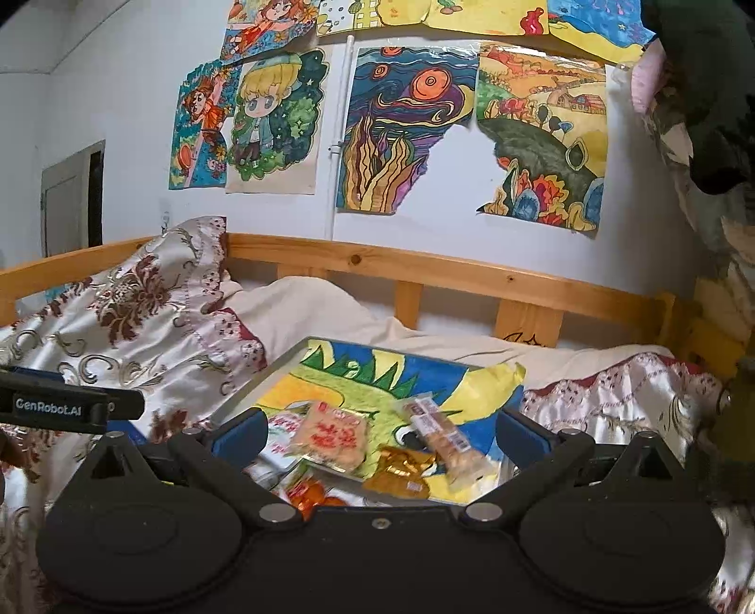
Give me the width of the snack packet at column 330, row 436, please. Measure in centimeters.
About 7.8 cm across.
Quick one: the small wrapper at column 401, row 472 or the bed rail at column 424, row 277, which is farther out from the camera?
The more distant is the bed rail.
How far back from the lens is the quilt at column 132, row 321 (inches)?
Estimated at 19.1 in.
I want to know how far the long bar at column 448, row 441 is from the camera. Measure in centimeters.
Somewhere near 37.2 cm.
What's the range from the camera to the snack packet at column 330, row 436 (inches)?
Depth: 14.6 in.
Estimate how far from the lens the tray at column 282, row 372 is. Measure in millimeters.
544 mm from the camera.
